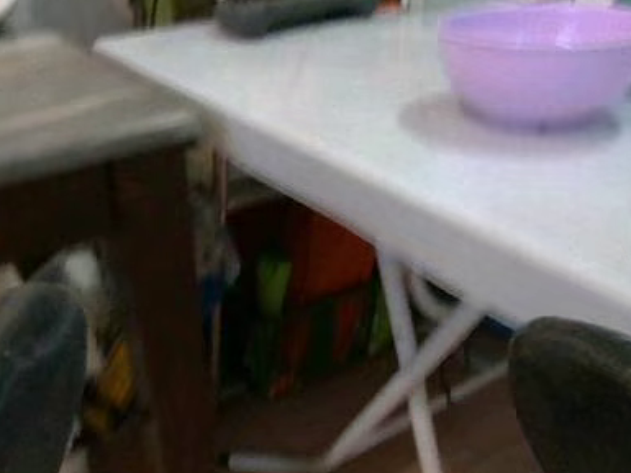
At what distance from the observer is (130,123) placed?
0.477 m

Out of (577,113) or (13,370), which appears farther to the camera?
(577,113)

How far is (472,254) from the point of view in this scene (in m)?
0.346

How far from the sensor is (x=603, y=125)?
45.4cm

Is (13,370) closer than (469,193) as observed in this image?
Yes

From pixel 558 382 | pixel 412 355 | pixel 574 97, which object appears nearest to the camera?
pixel 558 382

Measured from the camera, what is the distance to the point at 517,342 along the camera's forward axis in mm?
103

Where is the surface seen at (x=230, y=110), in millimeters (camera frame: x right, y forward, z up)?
(-68, 525, 98)

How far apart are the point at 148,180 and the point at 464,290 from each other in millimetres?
263

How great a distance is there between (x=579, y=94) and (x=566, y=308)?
0.571 ft

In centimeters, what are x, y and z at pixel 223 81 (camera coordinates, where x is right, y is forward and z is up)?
(-8.1, 58.9, 13.6)

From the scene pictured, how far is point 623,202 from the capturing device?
35.2 cm

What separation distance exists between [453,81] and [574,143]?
0.301 feet

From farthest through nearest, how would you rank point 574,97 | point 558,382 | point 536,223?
point 574,97 > point 536,223 > point 558,382

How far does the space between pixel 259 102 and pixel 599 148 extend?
24.7 cm

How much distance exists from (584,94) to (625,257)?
156 millimetres

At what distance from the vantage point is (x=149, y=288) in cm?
56.0

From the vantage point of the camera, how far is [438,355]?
0.755 metres

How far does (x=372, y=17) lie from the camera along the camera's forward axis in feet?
2.635

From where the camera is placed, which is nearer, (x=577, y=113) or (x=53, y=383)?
(x=53, y=383)

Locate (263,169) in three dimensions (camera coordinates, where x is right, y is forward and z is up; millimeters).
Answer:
(-40, 500, 50)

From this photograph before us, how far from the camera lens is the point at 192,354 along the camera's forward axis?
24.32 inches

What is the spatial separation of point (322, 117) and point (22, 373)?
1.413 ft
